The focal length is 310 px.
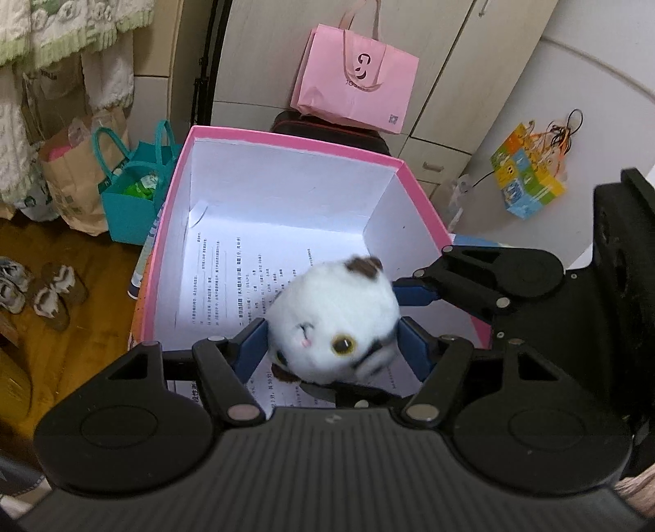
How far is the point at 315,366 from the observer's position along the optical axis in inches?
5.15

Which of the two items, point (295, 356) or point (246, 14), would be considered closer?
point (295, 356)

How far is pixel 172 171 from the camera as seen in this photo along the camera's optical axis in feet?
2.568

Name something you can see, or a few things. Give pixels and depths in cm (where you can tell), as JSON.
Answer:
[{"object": "pink tote bag", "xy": [356, 80], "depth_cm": 73.7}, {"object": "open pink box", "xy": [287, 141], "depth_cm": 25.4}, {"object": "teal bag", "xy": [131, 197]}, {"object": "round white plush toy", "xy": [334, 317], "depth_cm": 13.1}]

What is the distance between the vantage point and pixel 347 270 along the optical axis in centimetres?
14.3

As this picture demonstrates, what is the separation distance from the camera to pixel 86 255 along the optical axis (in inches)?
32.85

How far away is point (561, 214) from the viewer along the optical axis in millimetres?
752

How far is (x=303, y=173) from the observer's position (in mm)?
282

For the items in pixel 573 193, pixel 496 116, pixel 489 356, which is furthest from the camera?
pixel 496 116

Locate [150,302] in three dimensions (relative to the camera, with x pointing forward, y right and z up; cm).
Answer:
(12.3, -8.4, -2.3)

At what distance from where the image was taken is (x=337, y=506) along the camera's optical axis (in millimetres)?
34

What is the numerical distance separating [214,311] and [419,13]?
3.135 ft

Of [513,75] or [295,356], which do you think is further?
[513,75]

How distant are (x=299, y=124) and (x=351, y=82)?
189mm

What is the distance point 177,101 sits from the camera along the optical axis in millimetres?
897

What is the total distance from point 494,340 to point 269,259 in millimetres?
220

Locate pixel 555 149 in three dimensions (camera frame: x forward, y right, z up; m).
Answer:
(0.736, 0.714, 0.326)

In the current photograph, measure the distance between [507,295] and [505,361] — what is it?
0.067m
